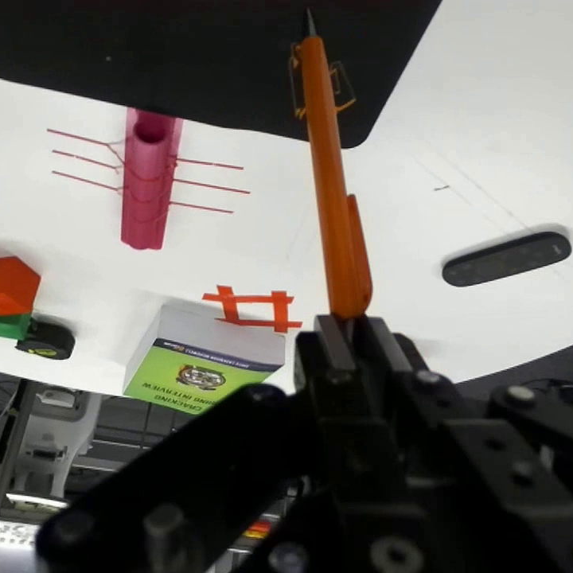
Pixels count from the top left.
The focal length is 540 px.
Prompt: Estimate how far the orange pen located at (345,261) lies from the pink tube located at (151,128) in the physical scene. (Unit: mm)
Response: approx 301 mm

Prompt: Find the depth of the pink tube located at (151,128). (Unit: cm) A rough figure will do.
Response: Roughly 43 cm from the viewpoint.

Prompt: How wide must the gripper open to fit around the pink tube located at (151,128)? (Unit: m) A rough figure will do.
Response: About 0.04 m.

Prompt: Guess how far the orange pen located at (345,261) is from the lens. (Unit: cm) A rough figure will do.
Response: Roughly 17 cm from the viewpoint.

